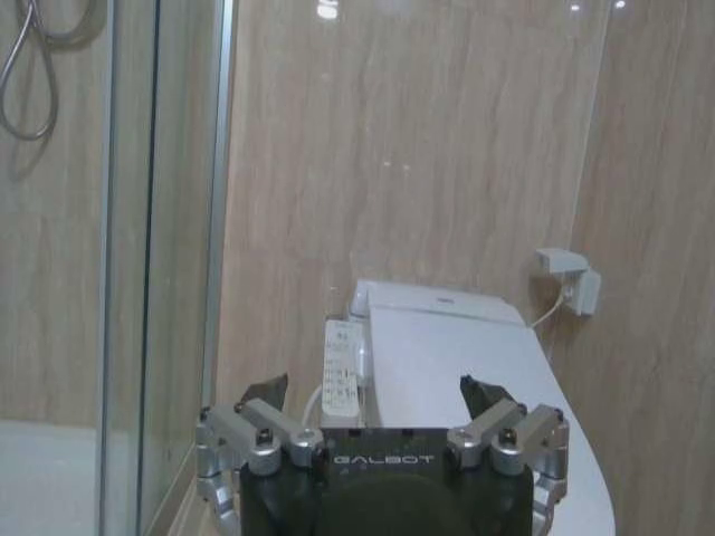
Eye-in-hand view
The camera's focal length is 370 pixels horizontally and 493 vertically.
Can you tell how far point 528,159 is from the camera?
[A] 286.0 cm
[B] 64.4 cm
[C] 174.0 cm
[D] 105.9 cm
Answer:
[D] 105.9 cm
i need the depth for point 377,219
[A] 106.0 cm
[B] 52.7 cm
Answer:
[A] 106.0 cm
Measure how far point 528,159 and point 530,252 are from each other.
[A] 21.1 cm
[B] 10.8 cm
[C] 41.1 cm
[D] 80.2 cm
Answer:
[A] 21.1 cm
Need depth of point 661,469 from the camera.
[A] 141.3 cm
[B] 242.7 cm
[C] 82.3 cm
[D] 47.9 cm
Answer:
[C] 82.3 cm
